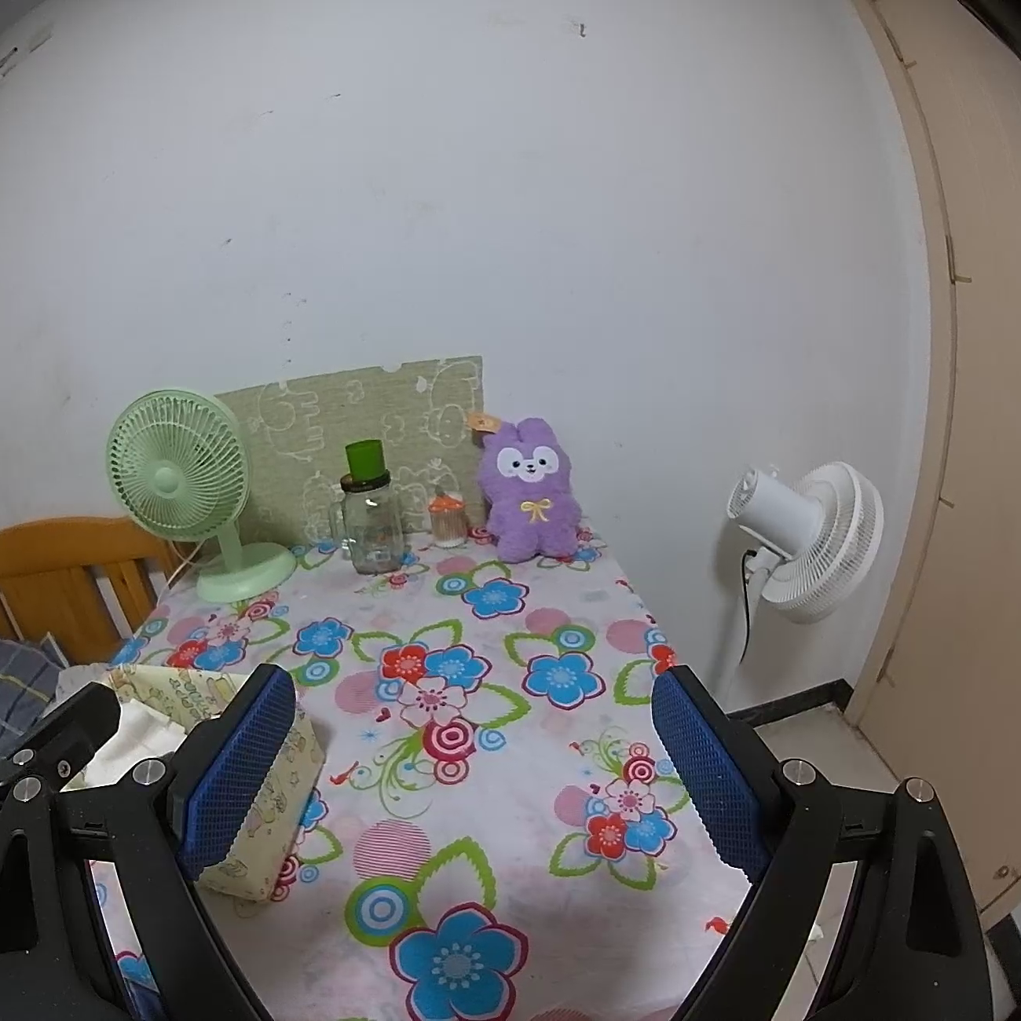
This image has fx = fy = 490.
**Based on the image, is the plush rabbit more than 200 millimeters across? (Y/N)**
N

**Hey, can you tell me whether the plush rabbit is closer to the camera or farther from it than the fabric box at pixel [265, 825]?**
farther

**Compared with the white floor fan, is the fabric box at pixel [265, 825] down or up in the picture?**
down

